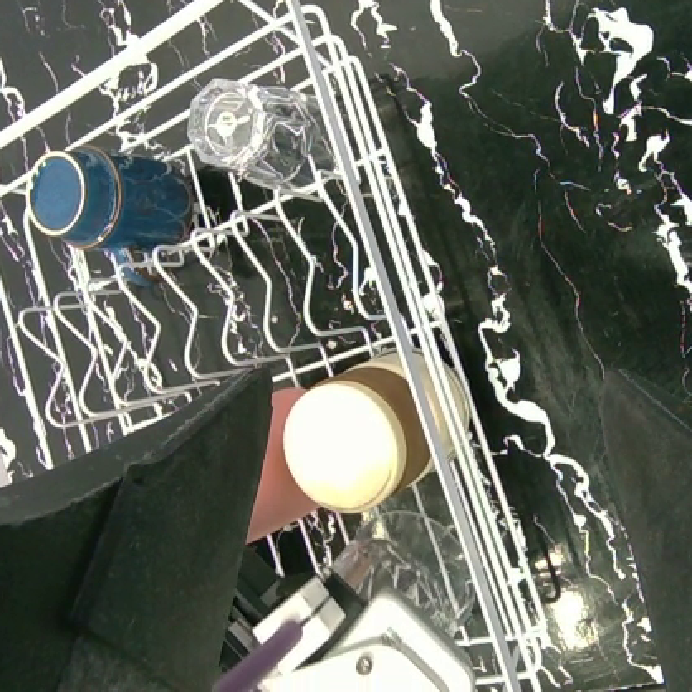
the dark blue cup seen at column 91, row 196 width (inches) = 2
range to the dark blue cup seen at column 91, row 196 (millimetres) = 375
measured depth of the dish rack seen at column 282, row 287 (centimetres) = 45
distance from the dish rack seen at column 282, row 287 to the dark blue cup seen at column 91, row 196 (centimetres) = 13
